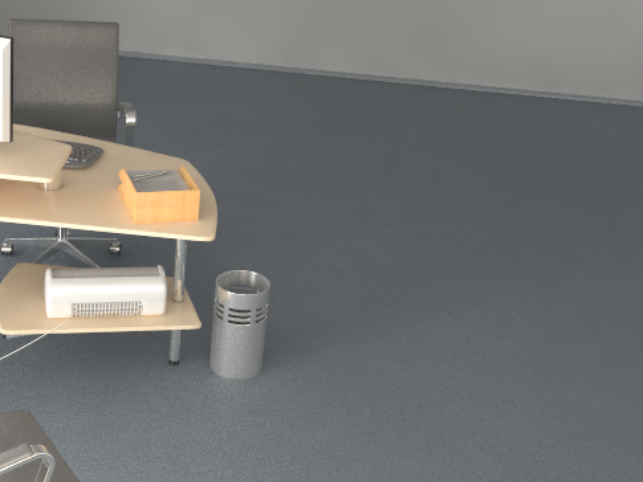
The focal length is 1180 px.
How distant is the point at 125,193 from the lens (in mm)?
4142

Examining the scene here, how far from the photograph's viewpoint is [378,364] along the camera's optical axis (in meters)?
4.78

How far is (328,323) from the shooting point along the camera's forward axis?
5.05m

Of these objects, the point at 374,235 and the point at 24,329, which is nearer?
the point at 24,329

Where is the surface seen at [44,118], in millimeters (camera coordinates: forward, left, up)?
(5178, 1237, 547)

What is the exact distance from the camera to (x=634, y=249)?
6.12 m

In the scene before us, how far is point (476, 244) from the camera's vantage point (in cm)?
597

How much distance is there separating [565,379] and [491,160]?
2.51 meters

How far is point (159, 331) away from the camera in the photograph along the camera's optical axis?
15.9ft

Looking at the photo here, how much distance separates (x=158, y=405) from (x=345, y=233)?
6.09 feet

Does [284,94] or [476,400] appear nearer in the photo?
[476,400]

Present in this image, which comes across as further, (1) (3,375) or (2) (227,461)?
(1) (3,375)

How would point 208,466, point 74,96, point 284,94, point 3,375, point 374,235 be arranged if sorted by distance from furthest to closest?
point 284,94 → point 374,235 → point 74,96 → point 3,375 → point 208,466

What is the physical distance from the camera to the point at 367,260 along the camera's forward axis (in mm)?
5667

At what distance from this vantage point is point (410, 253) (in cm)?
579

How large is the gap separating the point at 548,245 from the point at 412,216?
708mm

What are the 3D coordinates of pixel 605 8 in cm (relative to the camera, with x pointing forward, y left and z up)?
(824, -198, 163)

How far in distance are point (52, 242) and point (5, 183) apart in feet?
3.51

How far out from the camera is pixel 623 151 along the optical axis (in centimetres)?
754

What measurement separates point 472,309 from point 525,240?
0.91 metres

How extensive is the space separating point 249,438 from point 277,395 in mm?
316

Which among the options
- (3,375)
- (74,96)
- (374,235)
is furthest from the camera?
(374,235)

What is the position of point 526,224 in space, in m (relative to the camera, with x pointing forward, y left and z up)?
(6.28, -1.08, 0.09)
